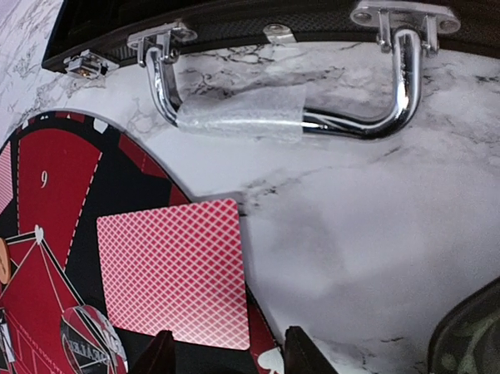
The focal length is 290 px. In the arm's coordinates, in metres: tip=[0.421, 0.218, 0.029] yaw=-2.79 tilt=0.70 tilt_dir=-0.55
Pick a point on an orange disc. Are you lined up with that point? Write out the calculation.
Orange disc: pixel (3, 268)
Spot straight below the gripper: (248, 328)
Gap right in the picture ~ -0.265 m
Gap up in the picture ~ -0.008 m, after correcting for the viewing angle (in raw pixels, the point is above the landing spot)
Picture right, in the arm's axes = (cos(yaw), sin(yaw)) = (cos(-2.79), sin(-2.79)) = (-0.939, -0.344)
Picture up, in the arm's axes = (-sin(yaw), cos(yaw)) = (0.344, -0.939)
Move = gap right * picture right + gap up * picture up = -0.265 * (-0.939, -0.344) + (-0.008) * (0.344, -0.939) = (0.246, 0.099) m
Goal = tip + move = (0.421, 0.218) + (0.246, 0.099) = (0.667, 0.317) m
Distance to move = sqrt(0.246**2 + 0.099**2) = 0.265 m
Lined up (within 0.02 m)? 0.265 >= 0.02, so no
